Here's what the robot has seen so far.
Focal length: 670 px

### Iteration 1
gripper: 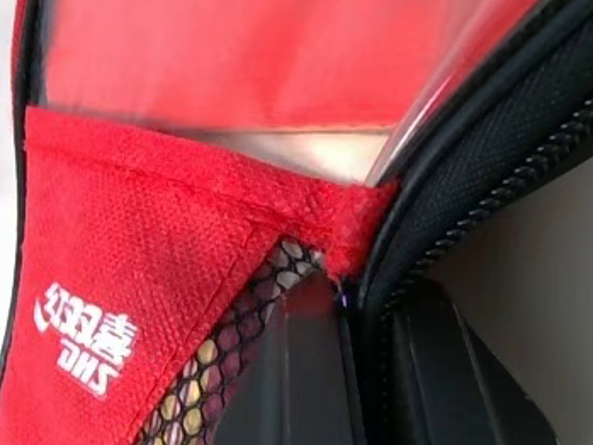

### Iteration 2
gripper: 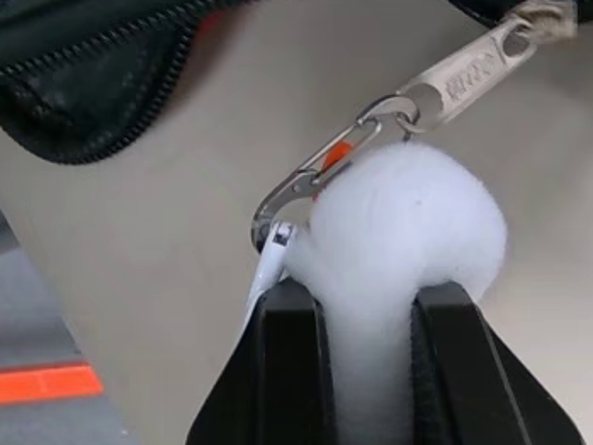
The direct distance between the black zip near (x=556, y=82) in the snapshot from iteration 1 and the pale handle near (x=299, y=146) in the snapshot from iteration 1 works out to 2.0 inches.

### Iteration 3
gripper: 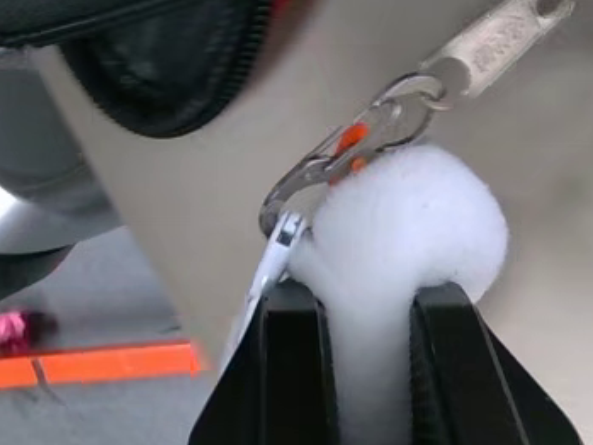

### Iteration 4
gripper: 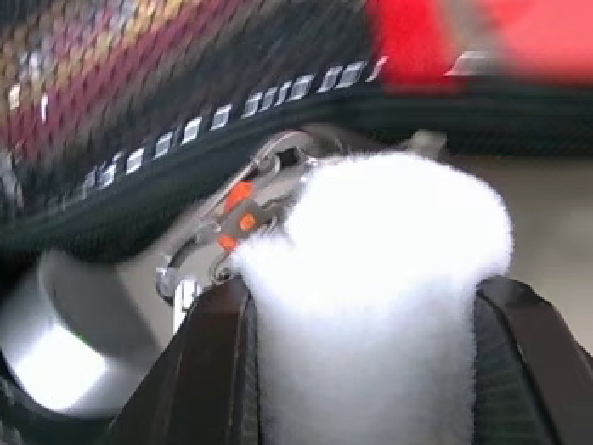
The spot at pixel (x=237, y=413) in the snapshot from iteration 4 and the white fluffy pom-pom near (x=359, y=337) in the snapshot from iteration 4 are 0.8 inches apart.
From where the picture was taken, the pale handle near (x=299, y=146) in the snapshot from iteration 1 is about 4.4 inches away.
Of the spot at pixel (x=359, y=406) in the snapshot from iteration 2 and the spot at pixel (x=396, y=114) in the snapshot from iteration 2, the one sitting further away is the spot at pixel (x=396, y=114) in the snapshot from iteration 2.
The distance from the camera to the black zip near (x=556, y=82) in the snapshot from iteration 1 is 2.7 inches.
